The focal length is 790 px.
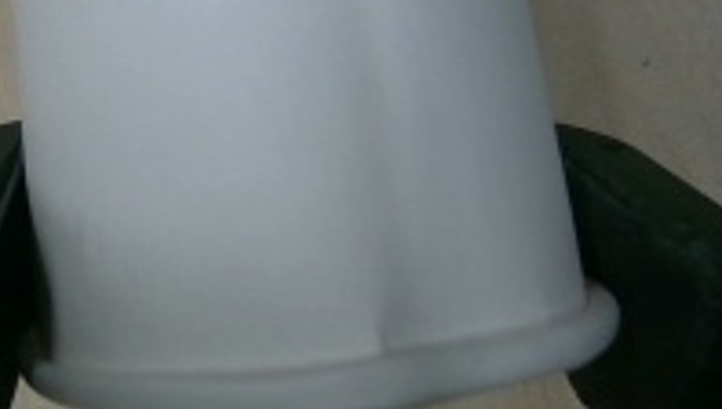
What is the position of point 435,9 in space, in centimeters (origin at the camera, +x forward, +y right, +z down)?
(6.6, 0.6, -1.6)

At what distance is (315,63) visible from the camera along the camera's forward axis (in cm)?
6.2

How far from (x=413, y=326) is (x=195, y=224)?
0.019 metres

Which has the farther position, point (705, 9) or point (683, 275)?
point (705, 9)

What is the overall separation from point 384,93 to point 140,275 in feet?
0.081

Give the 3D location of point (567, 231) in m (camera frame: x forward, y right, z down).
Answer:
(0.074, 0.017, 0.002)

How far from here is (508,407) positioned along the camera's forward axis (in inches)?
5.77

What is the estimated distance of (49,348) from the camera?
0.228ft

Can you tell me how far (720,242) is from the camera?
67 mm

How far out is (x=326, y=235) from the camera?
6.2cm

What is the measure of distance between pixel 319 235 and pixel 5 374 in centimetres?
3.3

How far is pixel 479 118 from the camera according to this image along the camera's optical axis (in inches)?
2.66

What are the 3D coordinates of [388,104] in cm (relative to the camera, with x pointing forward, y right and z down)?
(6.4, 0.2, -0.8)

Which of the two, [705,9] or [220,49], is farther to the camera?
[705,9]

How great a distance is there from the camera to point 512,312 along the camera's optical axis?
0.067m

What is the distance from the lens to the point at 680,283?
0.222ft

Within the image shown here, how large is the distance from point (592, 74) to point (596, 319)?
0.273ft

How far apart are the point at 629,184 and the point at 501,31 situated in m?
0.019

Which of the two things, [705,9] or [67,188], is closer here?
[67,188]

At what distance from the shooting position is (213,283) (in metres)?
0.062
